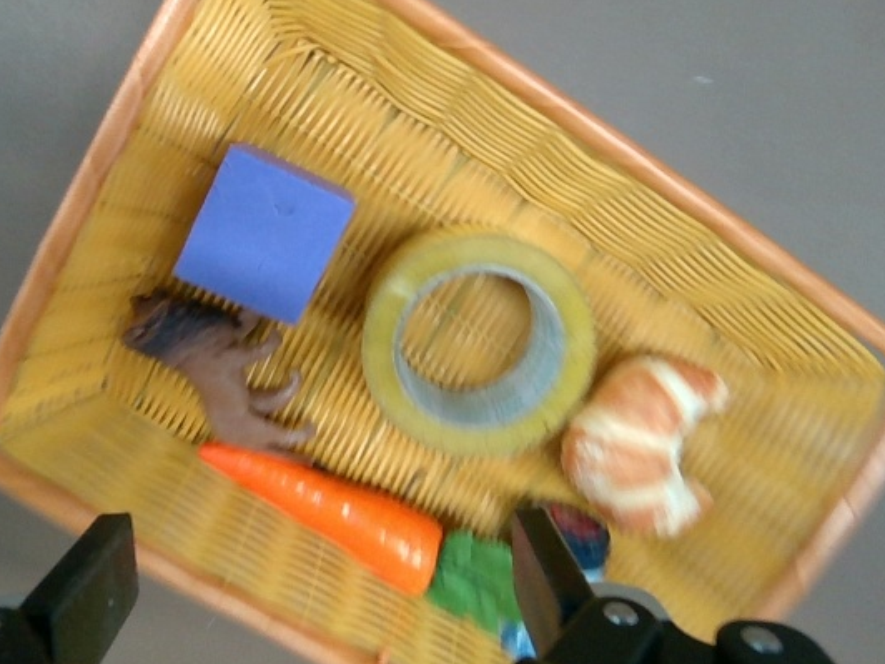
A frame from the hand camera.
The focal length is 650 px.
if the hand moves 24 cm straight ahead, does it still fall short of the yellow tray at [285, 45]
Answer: no
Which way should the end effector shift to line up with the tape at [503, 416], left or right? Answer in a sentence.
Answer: To grasp the tape at [503, 416], the jaws have to slide right.
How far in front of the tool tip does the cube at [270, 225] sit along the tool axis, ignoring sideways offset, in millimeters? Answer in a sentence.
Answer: Along where the gripper points, the separation between its tips and the cube at [270, 225] is 125 mm.
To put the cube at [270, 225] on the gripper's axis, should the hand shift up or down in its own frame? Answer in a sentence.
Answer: In gripper coordinates, the vertical direction toward the cube at [270, 225] is up.
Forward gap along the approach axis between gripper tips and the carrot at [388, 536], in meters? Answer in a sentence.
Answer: For the fingertips to be even with the carrot at [388, 536], the arm must advance 0.169 m.
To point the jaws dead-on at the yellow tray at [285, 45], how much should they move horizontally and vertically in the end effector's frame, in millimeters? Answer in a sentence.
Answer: The in-plane displacement from the gripper axis to the yellow tray at [285, 45] amounts to 28 mm left and 158 mm up.
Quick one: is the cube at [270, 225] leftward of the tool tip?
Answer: yes
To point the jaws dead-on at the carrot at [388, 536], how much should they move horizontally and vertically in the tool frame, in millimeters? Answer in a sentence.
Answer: Aligning the claw with the carrot at [388, 536] in the end effector's frame takes 23 mm right and 94 mm down.
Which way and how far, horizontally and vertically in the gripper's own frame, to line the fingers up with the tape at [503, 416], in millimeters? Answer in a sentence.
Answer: The alignment correction needed for the tape at [503, 416] in gripper coordinates is 80 mm right and 24 mm down.
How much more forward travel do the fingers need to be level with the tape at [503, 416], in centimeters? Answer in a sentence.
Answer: Projected onto the approach axis, the distance from the fingertips to the tape at [503, 416] comes to 15.6 cm.
